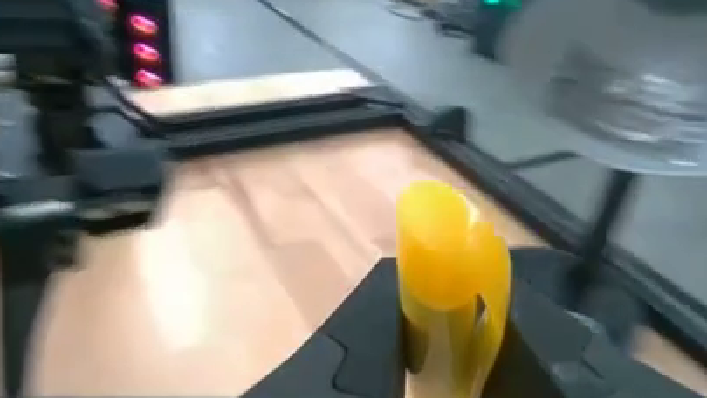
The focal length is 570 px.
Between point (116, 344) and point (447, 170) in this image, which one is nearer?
point (116, 344)

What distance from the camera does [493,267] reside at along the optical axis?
7.8 cm

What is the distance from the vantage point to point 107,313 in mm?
424

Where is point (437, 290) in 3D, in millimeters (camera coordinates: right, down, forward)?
(11, 12, 77)

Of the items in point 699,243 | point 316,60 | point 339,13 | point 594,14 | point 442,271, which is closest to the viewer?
point 442,271

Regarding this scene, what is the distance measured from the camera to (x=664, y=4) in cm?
24.2

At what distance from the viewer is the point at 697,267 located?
1953mm

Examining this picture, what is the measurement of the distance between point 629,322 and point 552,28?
0.856ft

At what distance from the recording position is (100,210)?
22.8cm

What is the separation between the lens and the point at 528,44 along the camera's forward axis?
24.2 cm

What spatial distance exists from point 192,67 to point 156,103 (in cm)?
191.7

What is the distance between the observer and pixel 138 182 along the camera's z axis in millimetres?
232

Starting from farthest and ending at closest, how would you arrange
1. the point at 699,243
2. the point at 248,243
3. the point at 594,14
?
1. the point at 699,243
2. the point at 248,243
3. the point at 594,14

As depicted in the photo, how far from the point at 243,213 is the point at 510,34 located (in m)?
0.363

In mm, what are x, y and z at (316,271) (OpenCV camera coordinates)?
(-31, 61, 479)

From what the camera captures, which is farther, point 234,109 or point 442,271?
point 234,109

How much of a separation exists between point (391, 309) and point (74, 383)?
0.358 m

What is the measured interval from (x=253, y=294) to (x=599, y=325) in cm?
26.1

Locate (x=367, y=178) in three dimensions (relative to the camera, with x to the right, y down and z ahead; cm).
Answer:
(1.5, -2.2, 61.6)

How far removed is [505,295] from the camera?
0.080 meters

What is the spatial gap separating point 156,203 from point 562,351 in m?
0.207

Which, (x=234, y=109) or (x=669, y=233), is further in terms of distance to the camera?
(x=669, y=233)

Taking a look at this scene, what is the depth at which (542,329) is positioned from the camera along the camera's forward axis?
7.4 centimetres
